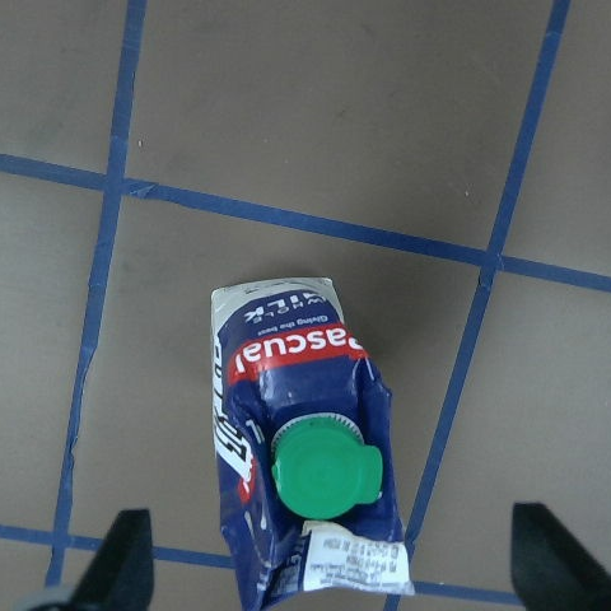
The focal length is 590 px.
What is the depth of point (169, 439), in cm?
38.8
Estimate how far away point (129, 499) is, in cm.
39.6
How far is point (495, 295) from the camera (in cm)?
38.1
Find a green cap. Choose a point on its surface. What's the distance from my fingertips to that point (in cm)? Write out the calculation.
Where the fingertips would meet: pixel (327, 518), depth: about 16.0 cm
Green cap: pixel (327, 474), depth: about 18.9 cm
Ahead = object depth - fingertip depth = 18.9 - 16.0 = 2.9 cm
Right of the fingertips: about 0.2 cm
Down from the fingertips: about -0.4 cm
Straight-line distance = sqrt(ahead^2 + right^2 + down^2) = sqrt(2.9^2 + 0.2^2 + (-0.4)^2) = 2.9 cm
